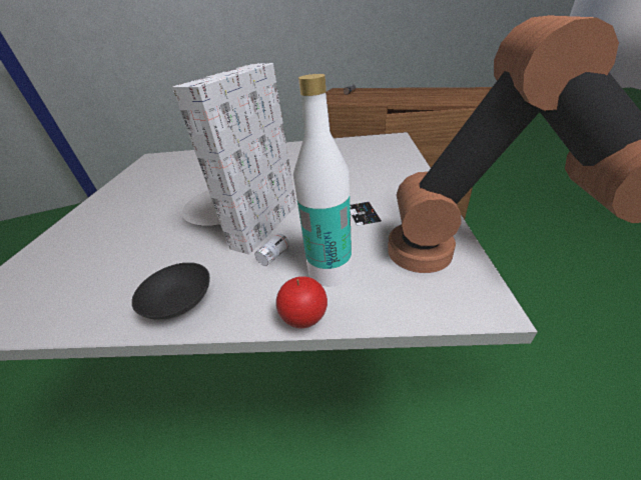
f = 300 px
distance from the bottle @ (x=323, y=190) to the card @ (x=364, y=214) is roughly 282mm
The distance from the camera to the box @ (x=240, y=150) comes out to 493mm.
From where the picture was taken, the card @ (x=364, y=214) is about 648mm away.
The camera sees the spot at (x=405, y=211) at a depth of 441mm.
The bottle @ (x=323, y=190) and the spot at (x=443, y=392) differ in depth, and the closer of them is the bottle @ (x=323, y=190).
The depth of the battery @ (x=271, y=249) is 534mm.
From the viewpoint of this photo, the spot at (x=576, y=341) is 1335mm away.
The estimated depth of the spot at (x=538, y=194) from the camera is 2313mm.
